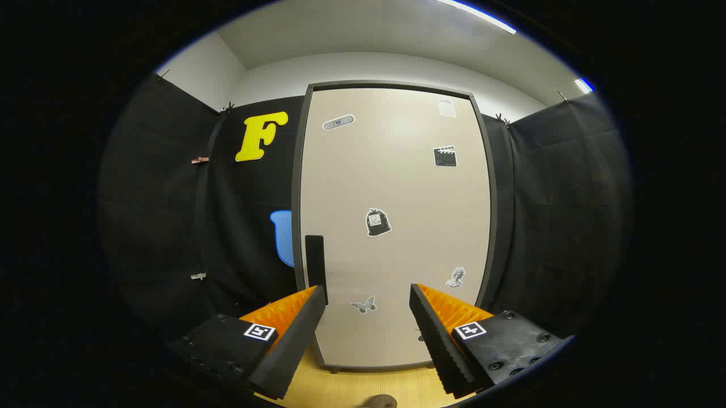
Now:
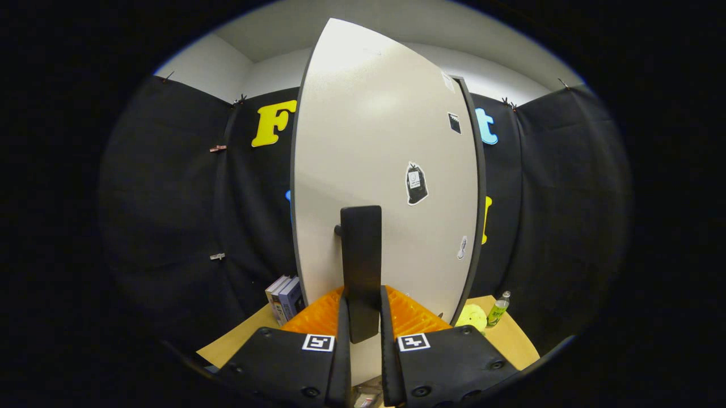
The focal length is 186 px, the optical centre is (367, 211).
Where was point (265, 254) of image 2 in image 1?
[248, 277]
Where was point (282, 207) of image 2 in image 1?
[264, 229]
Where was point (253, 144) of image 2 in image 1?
[237, 158]
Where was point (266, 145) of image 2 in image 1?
[251, 160]
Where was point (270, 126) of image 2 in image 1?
[256, 139]
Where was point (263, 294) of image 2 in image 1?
hidden
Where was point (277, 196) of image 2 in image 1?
[260, 217]
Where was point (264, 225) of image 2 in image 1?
[246, 246]
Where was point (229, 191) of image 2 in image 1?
[210, 208]
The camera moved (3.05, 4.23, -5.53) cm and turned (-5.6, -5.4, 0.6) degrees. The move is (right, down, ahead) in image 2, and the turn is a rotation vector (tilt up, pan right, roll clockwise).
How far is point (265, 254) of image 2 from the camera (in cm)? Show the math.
In image 1: (248, 277)
Lens distortion: too large to triangulate
Depth ≈ 90.4 cm
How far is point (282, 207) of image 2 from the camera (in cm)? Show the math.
In image 1: (264, 229)
Lens distortion: too large to triangulate
Depth ≈ 88.6 cm
